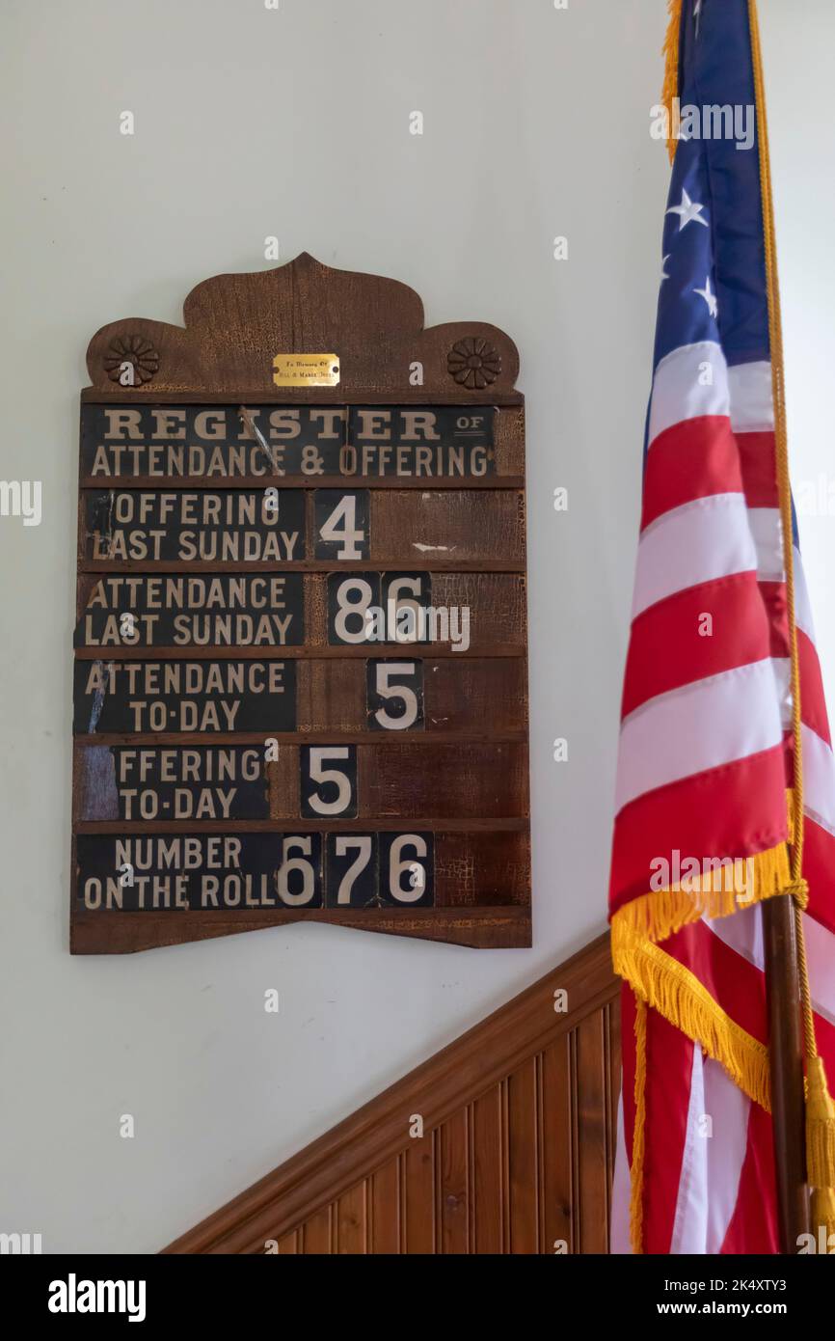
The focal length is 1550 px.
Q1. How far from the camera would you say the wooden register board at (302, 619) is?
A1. ~1955 mm

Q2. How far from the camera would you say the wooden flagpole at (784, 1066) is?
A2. ~1528 mm

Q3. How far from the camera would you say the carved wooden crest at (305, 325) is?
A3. ~1996 mm

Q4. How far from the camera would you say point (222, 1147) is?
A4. ~1909 mm

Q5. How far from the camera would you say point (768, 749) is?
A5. ~1546 mm

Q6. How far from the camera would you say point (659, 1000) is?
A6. ~1581 mm

